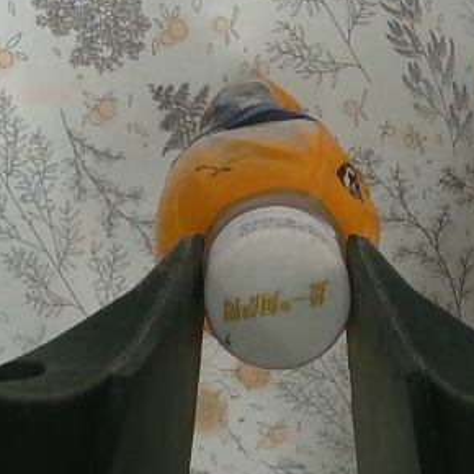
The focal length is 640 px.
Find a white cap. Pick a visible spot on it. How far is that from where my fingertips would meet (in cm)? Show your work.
Where the fingertips would meet: at (277, 250), depth ≈ 14.9 cm
White cap: at (277, 291), depth ≈ 12.7 cm
Forward = object depth - fingertip depth = 12.7 - 14.9 = -2.2 cm
Right of the fingertips ≈ 0.0 cm
Down from the fingertips ≈ 0.5 cm
Distance = sqrt(forward^2 + right^2 + down^2) = sqrt((-2.2)^2 + 0.0^2 + 0.5^2) = 2.3 cm
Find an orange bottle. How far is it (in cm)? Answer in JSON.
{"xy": [277, 200], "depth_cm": 14.4}
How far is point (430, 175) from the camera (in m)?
0.388
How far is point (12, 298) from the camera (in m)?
0.373
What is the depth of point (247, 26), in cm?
36.3
